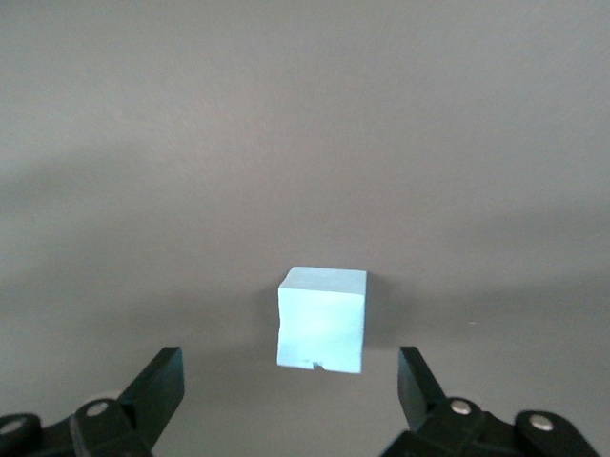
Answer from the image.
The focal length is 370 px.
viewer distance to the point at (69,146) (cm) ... 32.0
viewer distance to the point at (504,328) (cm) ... 30.0
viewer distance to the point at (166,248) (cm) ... 32.4
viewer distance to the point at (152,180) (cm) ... 31.6
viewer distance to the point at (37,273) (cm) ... 34.4
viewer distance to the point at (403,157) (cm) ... 28.9
